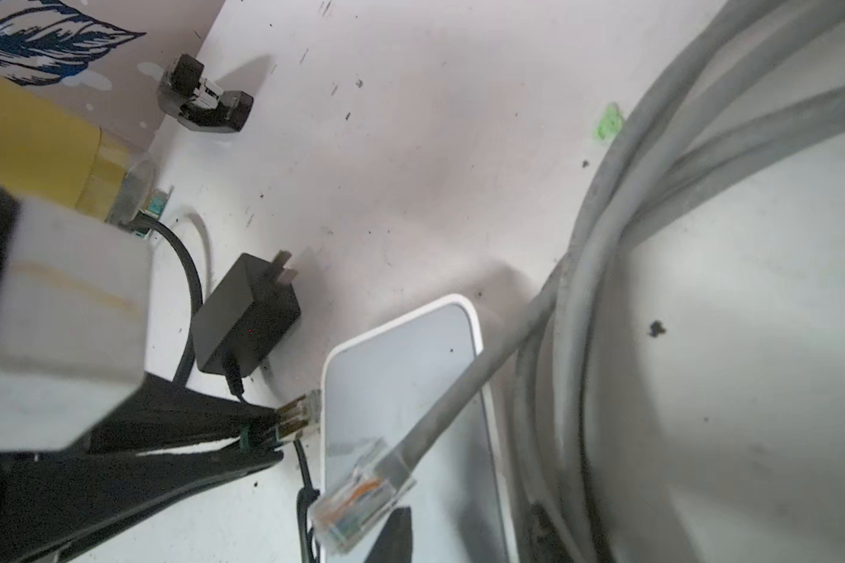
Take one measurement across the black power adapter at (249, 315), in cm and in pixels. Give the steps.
Physical size ≈ 4.1 cm
Edge pixels: (214, 289), (280, 338)
Size in pixels = √((280 − 214)² + (338 − 289)²) = 82 px
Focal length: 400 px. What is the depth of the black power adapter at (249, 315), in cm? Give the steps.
Distance = focal length × physical size / size in pixels = 400 × 4.1 / 82 = 20.0 cm
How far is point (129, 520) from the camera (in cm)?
13.2
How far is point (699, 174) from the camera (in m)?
0.113
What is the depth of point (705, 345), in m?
0.104
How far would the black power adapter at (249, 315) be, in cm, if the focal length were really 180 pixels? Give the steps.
Distance = focal length × physical size / size in pixels = 180 × 4.1 / 82 = 9.0 cm
